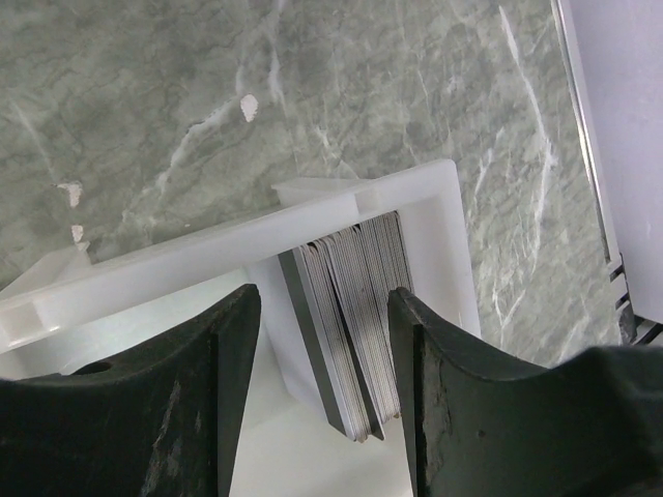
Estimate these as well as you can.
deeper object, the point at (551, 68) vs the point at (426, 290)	the point at (551, 68)
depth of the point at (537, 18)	9.3 inches
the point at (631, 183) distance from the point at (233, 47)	12.2 inches
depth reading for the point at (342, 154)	7.8 inches
